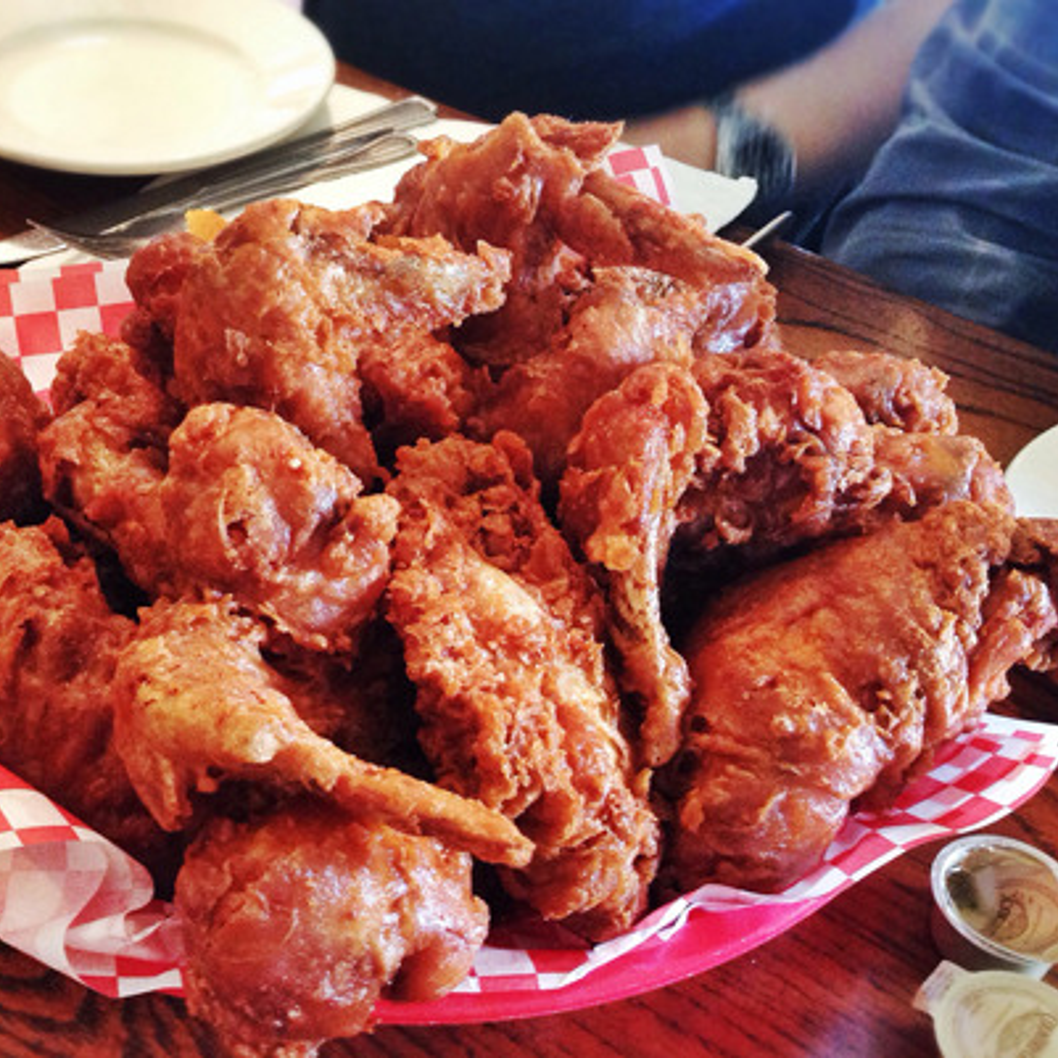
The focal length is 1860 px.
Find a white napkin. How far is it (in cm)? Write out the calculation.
Location: (383, 180)
Opposite edges: (25, 265), (758, 186)
Apparent span = sqrt((758 - 25)^2 + (265 - 186)^2) = 737 px
Physical span: about 25.6 cm
Distance = focal length * physical span / apparent span = 1860 * 25.6 / 737 = 64.6 cm
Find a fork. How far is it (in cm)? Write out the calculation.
Location: (238, 193)
Opposite edges: (67, 246), (415, 141)
Apparent span = sqrt((415 - 67)^2 + (246 - 141)^2) = 363 px
Physical span: about 12.8 cm
Distance = focal length * physical span / apparent span = 1860 * 12.8 / 363 = 65.6 cm
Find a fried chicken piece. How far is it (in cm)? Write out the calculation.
Location: (518, 682)
Opposite edges: (434, 444), (608, 935)
Apparent span = sqrt((608 - 434)^2 + (935 - 444)^2) = 521 px
Physical span: about 11.1 cm
Distance = focal length * physical span / apparent span = 1860 * 11.1 / 521 = 39.6 cm
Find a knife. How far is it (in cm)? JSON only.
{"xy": [199, 180], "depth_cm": 66.0}
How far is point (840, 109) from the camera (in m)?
0.859
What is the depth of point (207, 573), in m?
0.401
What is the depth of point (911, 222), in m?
0.787
